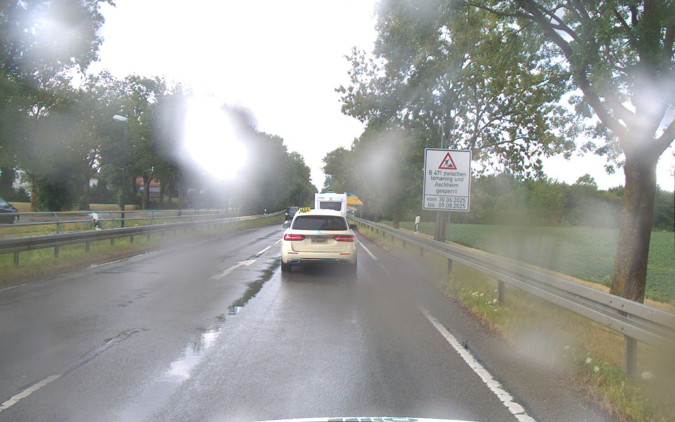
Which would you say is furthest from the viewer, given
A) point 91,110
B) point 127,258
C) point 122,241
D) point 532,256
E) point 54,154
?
point 91,110

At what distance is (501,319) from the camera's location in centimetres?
760

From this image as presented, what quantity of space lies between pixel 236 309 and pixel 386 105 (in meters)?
21.1

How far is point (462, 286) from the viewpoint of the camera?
10.5m

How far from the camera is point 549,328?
7.08m

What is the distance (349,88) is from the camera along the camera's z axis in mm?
30560

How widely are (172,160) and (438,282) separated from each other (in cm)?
4575

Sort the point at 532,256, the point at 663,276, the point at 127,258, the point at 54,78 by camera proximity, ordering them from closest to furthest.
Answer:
1. the point at 127,258
2. the point at 663,276
3. the point at 532,256
4. the point at 54,78

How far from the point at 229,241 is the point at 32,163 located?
28295 mm

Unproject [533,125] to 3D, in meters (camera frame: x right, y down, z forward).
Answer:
(10.41, -4.26, 31.03)

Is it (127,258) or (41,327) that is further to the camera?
(127,258)

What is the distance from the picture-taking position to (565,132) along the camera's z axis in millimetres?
15632

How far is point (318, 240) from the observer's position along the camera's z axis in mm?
12797

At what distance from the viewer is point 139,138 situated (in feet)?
187

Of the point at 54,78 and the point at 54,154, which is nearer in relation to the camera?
the point at 54,78

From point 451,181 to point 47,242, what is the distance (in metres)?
15.4

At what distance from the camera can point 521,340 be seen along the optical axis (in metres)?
6.55

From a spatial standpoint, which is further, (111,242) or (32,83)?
(32,83)

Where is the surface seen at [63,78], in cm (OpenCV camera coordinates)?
(-2491, -1098, 5053)

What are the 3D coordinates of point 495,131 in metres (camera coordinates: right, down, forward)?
(7.17, -3.40, 26.66)

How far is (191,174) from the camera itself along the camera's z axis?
179ft

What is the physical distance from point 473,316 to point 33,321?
6.06m

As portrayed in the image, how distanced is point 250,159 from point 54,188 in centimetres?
2266
